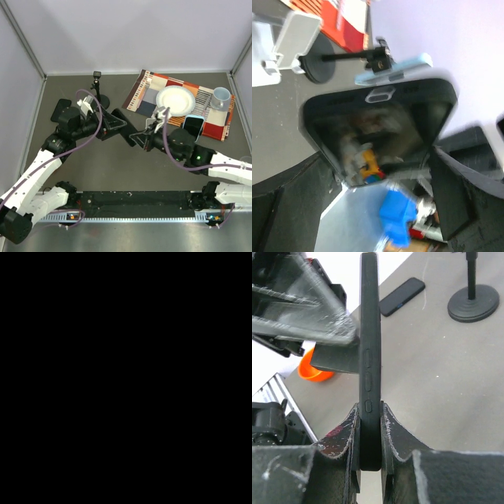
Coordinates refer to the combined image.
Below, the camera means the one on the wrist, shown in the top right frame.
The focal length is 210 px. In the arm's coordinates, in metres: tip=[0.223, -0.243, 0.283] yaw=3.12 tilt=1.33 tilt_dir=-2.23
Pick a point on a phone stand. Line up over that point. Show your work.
Phone stand: pixel (254, 58)
Spot straight below the gripper: (378, 152)
Gap right in the image ~ 0.078 m (as if seen from straight overhead; perspective puts the point's pixel left of the landing spot)
Gap up in the image ~ 0.133 m
Image right, in the arm's axes = (cos(yaw), sin(yaw)) = (cos(3.12), sin(3.12)) = (-1.000, 0.022)
Image up, in the arm's axes = (-sin(yaw), cos(yaw)) = (-0.022, -1.000)
Move = gap right * image right + gap up * image up = 0.078 * (-1.000, 0.022) + 0.133 * (-0.022, -1.000) = (-0.081, -0.131) m
Target = tip + move = (0.223, -0.243) + (-0.081, -0.131) = (0.142, -0.374) m
Length of the move = sqrt((-0.081)**2 + (-0.131)**2) = 0.154 m
Lined up already (within 0.02 m)? 0.154 >= 0.02, so no
